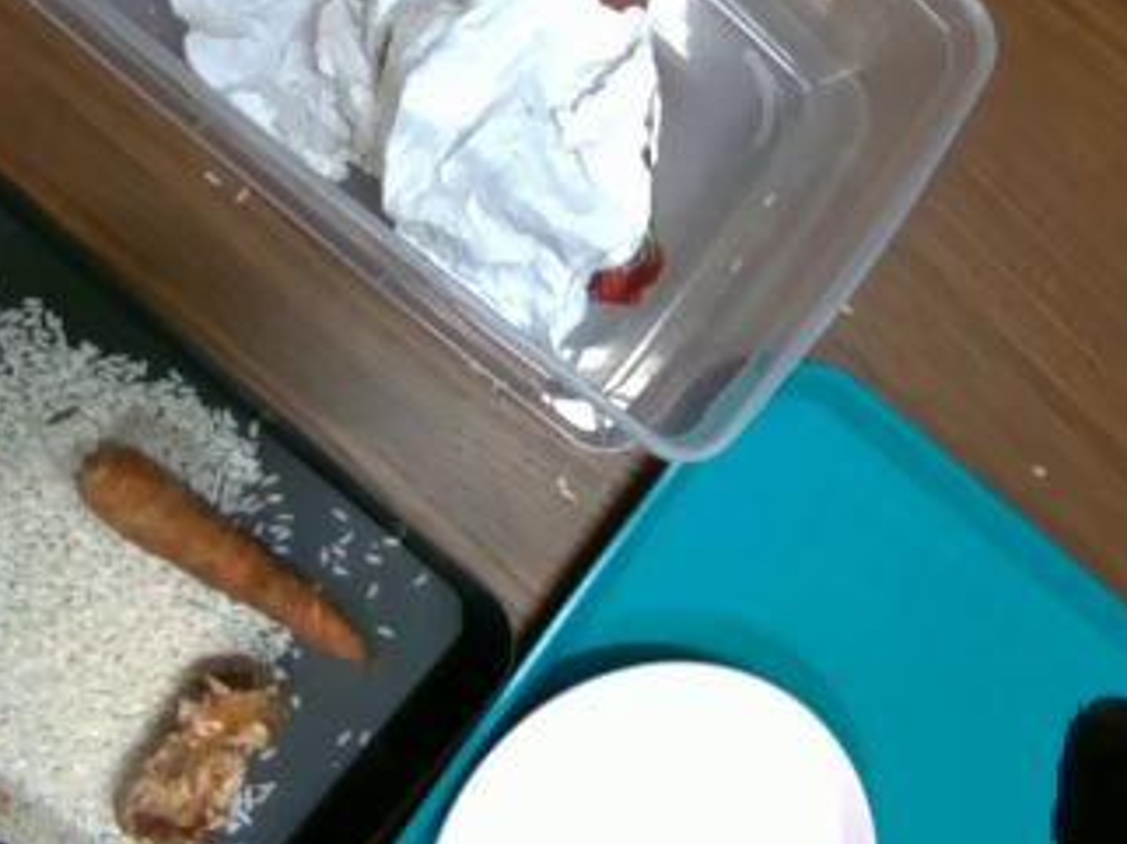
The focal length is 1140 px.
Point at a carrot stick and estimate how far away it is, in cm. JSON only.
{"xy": [141, 499], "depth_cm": 38.4}
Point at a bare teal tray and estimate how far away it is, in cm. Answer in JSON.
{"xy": [824, 565], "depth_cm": 47.5}
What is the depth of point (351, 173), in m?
0.410
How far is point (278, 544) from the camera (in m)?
0.418
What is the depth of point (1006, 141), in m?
0.496
